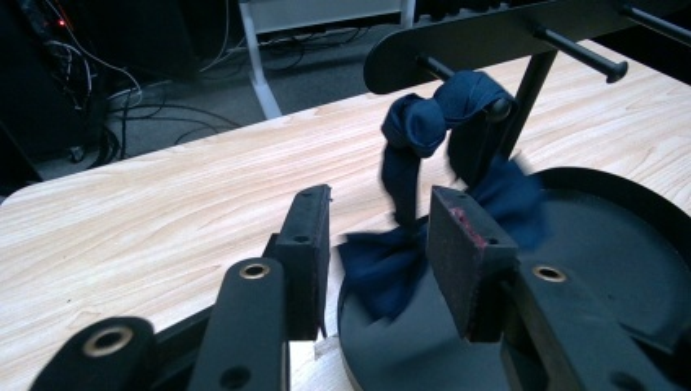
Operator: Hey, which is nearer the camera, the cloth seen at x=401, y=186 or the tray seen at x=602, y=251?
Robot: Going with the cloth.
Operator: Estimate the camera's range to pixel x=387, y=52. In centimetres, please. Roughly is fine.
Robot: It's about 13 centimetres away.
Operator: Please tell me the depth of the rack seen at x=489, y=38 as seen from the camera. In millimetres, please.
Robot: Depth: 145 millimetres.
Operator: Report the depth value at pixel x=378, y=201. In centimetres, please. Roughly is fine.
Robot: The camera is 34 centimetres from pixel x=378, y=201.
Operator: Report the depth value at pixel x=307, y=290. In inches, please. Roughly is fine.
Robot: It's roughly 3 inches from the lens.
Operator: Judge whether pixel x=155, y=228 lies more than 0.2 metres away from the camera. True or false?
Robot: True.
